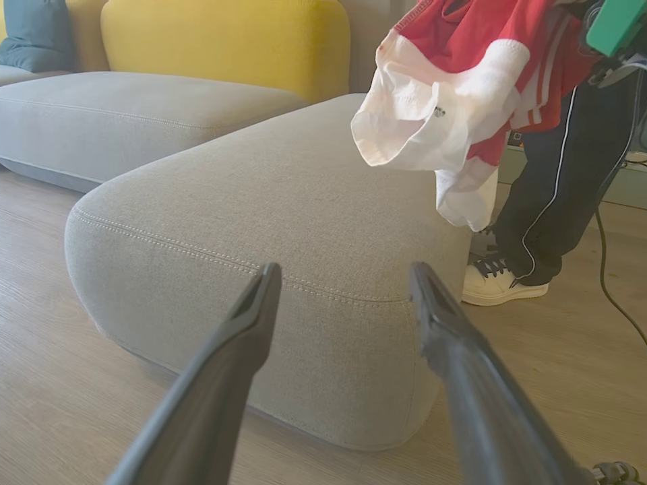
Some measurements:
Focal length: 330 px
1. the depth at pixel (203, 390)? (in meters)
0.072
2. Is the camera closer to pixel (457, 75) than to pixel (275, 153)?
Yes.
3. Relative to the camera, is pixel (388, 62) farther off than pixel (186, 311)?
No.
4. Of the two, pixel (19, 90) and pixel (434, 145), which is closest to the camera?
pixel (434, 145)
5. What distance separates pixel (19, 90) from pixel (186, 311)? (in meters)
1.255
